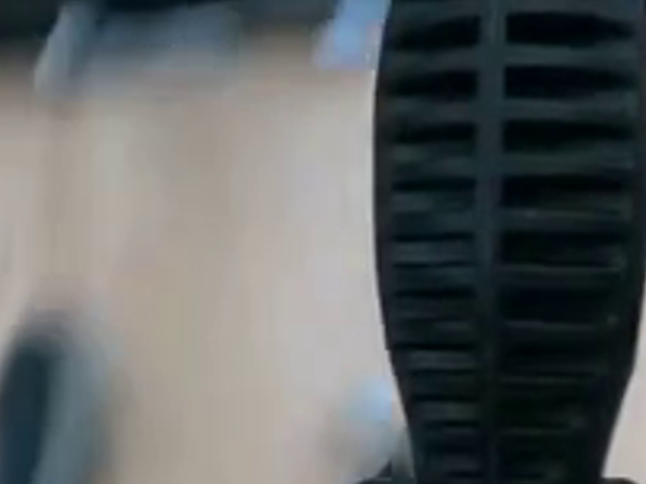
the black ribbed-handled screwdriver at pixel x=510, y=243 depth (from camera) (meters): 0.083
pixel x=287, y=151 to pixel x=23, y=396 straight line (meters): 0.138
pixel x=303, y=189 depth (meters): 0.356
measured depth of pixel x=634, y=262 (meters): 0.083
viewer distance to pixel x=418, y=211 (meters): 0.086
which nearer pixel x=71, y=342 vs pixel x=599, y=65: pixel x=599, y=65
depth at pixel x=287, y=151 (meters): 0.368
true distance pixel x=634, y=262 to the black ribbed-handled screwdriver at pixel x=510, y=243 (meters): 0.011
